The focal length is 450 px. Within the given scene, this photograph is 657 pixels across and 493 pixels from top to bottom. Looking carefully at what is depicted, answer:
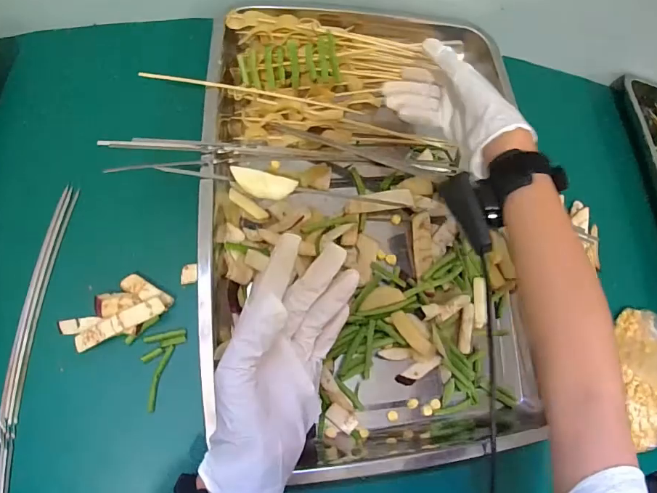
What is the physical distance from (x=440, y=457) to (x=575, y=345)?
156 mm

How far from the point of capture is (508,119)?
0.340 metres

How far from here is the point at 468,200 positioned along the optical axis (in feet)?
1.213

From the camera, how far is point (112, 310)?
1.177 ft

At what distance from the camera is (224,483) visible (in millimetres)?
264

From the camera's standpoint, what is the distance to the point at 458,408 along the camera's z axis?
402 millimetres

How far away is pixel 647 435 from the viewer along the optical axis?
393 millimetres

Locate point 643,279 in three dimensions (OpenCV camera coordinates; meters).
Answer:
(0.429, 0.043, 0.500)

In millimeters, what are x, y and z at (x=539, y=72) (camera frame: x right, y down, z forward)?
(330, -278, 614)

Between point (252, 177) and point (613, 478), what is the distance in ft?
1.177

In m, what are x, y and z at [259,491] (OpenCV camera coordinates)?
(-0.048, 0.162, 0.263)

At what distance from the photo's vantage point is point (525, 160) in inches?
12.85

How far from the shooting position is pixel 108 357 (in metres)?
0.357

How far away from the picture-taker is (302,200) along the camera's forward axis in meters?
0.438
